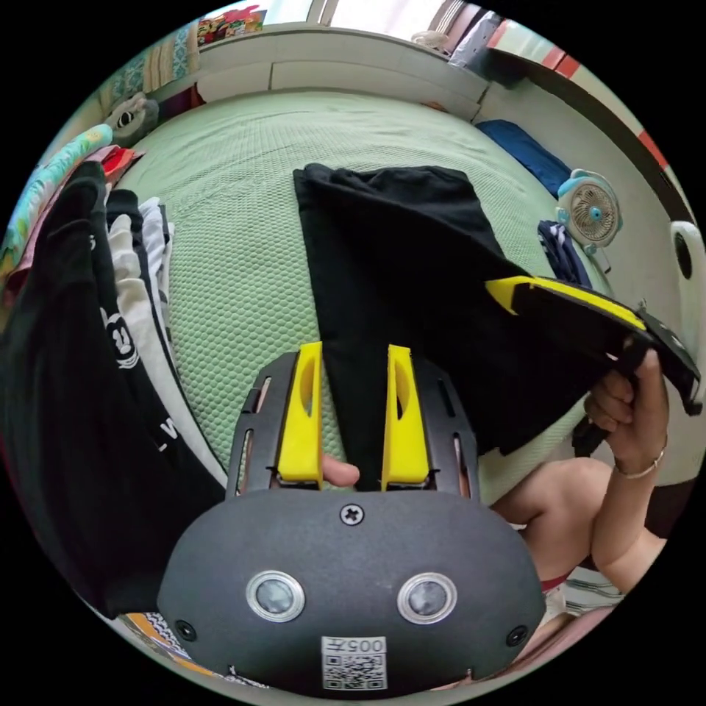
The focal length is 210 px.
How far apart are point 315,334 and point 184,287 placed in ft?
0.49

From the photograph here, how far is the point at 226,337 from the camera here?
0.524 ft

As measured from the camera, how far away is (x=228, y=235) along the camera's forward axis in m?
0.18

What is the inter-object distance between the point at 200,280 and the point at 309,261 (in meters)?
0.11

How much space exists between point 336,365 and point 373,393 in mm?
40

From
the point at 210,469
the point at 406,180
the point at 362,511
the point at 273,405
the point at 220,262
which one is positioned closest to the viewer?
the point at 362,511

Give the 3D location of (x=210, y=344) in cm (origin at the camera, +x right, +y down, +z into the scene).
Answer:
(-12.8, -1.1, 15.6)

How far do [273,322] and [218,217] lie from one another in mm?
167

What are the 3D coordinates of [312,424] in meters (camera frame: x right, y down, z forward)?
(-0.018, 0.027, 0.078)

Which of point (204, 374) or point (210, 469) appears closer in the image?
point (210, 469)

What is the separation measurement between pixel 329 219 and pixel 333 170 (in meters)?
0.10

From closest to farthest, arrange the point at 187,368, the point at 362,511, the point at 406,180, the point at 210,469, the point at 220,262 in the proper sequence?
the point at 362,511
the point at 210,469
the point at 187,368
the point at 220,262
the point at 406,180

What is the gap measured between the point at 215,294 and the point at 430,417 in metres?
0.20

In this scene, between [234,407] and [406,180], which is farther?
[406,180]

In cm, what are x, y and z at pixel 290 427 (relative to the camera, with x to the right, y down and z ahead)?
(-2.6, 2.8, 7.7)

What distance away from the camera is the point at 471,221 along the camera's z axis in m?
0.24

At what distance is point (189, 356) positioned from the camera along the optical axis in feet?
0.49

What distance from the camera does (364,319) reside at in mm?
187

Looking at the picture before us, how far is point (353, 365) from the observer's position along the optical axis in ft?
0.58

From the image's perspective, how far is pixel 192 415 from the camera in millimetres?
116

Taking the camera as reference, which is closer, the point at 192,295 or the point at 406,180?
the point at 192,295

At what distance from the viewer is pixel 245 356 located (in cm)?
16.2

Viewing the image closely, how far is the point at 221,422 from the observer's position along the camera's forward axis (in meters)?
0.15
